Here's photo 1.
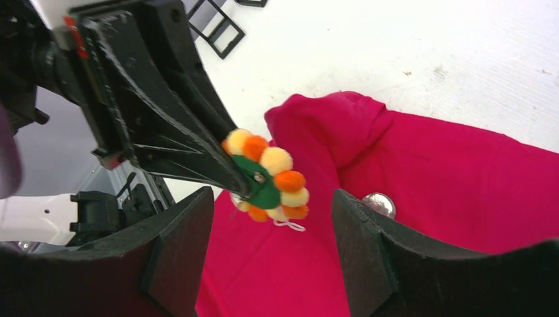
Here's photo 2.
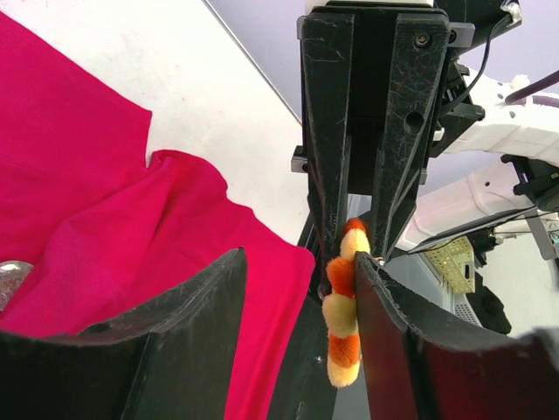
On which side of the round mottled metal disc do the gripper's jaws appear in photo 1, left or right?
Left.
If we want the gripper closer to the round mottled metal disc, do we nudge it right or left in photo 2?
Left.
